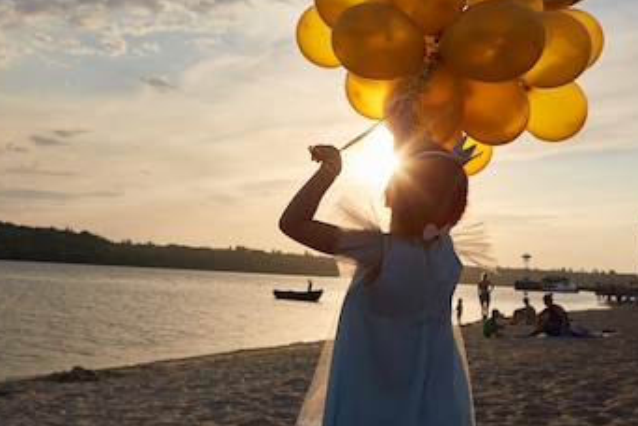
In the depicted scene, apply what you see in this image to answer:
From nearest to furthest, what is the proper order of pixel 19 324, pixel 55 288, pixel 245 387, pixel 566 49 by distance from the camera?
1. pixel 566 49
2. pixel 245 387
3. pixel 19 324
4. pixel 55 288

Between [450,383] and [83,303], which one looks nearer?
[450,383]

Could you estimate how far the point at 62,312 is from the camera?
38.5m

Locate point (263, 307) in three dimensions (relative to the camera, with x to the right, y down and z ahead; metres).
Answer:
(-4.36, 7.40, 61.53)

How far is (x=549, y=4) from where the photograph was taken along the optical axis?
12.6 ft

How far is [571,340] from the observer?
1837 cm

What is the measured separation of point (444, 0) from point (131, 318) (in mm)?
36365

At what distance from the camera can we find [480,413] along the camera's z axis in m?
8.00

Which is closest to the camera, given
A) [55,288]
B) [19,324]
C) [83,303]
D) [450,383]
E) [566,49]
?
[450,383]

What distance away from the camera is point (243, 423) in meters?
8.08

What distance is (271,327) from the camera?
38129 millimetres

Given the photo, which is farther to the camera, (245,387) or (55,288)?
(55,288)

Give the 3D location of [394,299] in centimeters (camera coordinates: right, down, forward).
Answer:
(28, 31, 282)

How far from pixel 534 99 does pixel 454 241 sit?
3.88 ft

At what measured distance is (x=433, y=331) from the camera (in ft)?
9.61

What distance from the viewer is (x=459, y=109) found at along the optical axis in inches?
136

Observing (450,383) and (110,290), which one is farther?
(110,290)

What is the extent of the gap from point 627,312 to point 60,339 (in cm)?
2689

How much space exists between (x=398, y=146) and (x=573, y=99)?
50.6 inches

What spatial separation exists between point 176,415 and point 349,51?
259 inches

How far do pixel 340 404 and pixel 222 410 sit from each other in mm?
6541

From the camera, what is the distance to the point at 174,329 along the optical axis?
3296cm

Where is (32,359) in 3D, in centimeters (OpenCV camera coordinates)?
(-744, 378, 2026)
